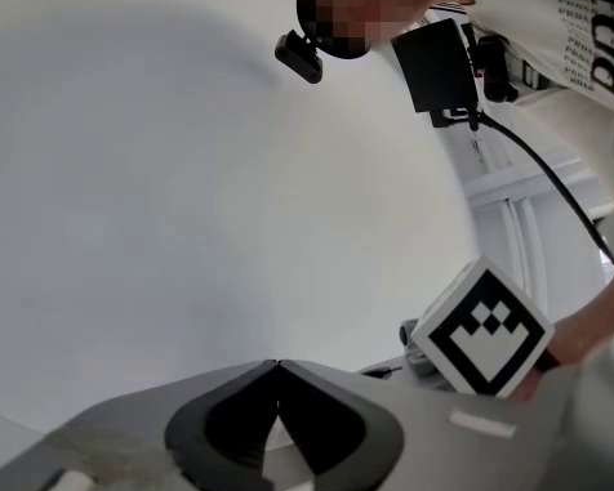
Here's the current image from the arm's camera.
1. Does the camera see the point at (395, 258) from a shorter distance than the point at (108, 228)?
no
2. For this image, is the point at (194, 237) less than 25 cm away from the camera?
yes
3. Give an estimate of the distance between the point at (170, 355) and the point at (194, 237).
13.9 cm
4. So how far away from us is the point at (324, 228) in this picture?
32.2 cm
5. From this vantage point, how far off is the point at (186, 110)?
21.0 cm
6. At what distance from the camera does the point at (170, 355) appear?
16.3 cm
